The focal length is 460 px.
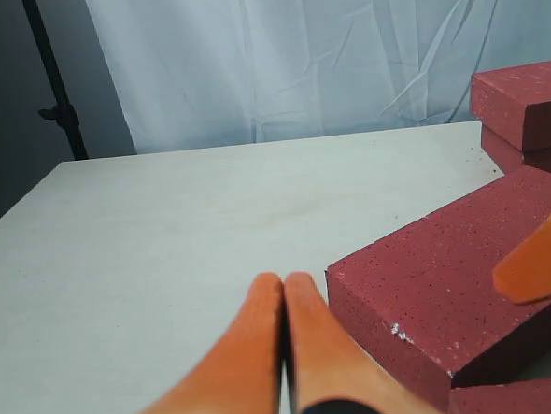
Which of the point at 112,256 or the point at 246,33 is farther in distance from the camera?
the point at 246,33

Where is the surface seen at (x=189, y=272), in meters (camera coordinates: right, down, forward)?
(-0.085, 0.064, 0.459)

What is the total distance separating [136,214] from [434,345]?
409mm

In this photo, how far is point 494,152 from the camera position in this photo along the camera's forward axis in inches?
21.64

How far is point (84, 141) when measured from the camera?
83.0 cm

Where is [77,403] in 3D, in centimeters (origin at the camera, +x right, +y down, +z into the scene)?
(-14.4, 14.2, 34.5)

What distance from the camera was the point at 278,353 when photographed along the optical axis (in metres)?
0.092

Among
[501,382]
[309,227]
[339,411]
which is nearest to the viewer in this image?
[339,411]

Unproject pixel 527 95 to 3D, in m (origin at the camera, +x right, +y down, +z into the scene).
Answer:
(0.258, -0.114, 0.471)

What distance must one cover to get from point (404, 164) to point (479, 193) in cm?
19.5

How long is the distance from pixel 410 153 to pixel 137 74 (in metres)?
0.427

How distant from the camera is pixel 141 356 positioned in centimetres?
37.5

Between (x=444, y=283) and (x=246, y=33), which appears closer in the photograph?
(x=444, y=283)

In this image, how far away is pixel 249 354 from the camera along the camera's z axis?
0.080 meters

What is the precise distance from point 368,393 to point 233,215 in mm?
476

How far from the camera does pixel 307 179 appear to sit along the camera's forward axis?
1.935 feet

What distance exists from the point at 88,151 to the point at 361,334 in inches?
26.78

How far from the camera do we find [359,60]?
25.87 inches

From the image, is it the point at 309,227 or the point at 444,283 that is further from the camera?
the point at 309,227

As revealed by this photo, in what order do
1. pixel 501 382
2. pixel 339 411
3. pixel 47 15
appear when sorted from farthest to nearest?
pixel 47 15 > pixel 501 382 > pixel 339 411

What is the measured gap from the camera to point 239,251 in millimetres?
476

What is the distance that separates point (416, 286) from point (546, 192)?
0.159 m

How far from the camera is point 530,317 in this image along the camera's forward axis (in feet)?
0.920
